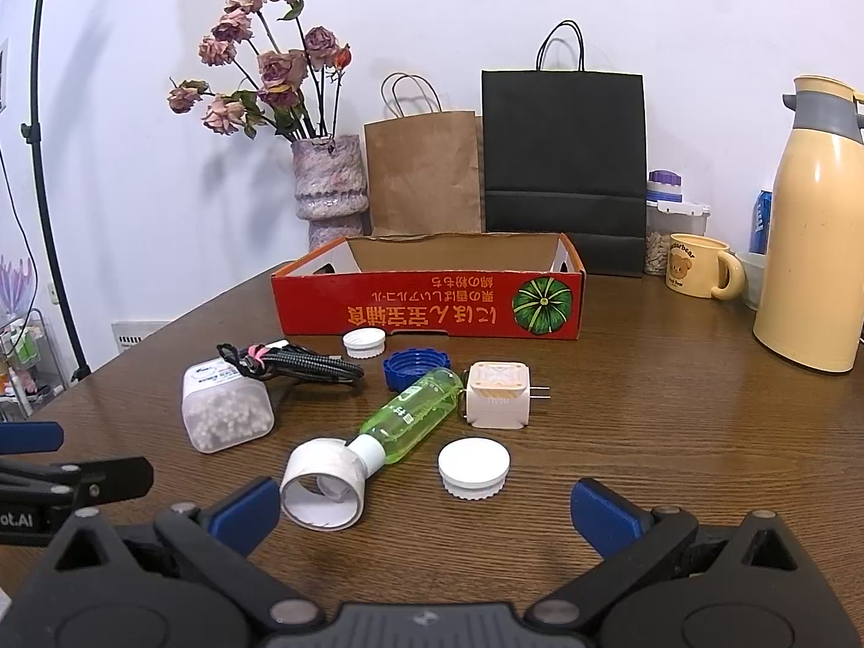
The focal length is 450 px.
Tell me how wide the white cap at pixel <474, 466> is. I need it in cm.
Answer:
3.8 centimeters.
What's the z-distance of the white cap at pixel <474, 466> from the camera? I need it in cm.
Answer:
24.4 centimeters.
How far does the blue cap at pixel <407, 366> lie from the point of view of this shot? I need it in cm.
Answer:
36.1 centimeters.
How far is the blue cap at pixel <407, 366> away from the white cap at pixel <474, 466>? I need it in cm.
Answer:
13.8 centimeters.
